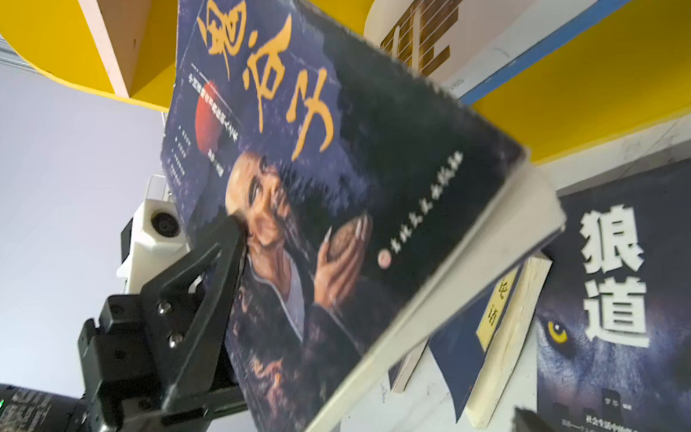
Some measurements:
Q: For this image, determine the depth of the spot at pixel (666, 425). Use millimeters.
A: 252 mm
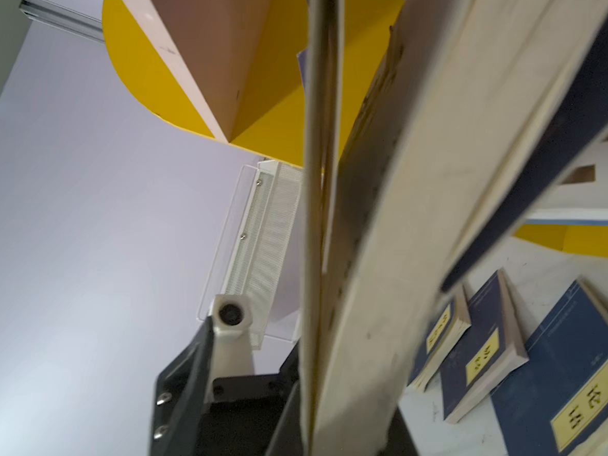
Q: For this image, determine the depth of the spot at pixel (84, 426). Use millimeters.
A: 742 mm
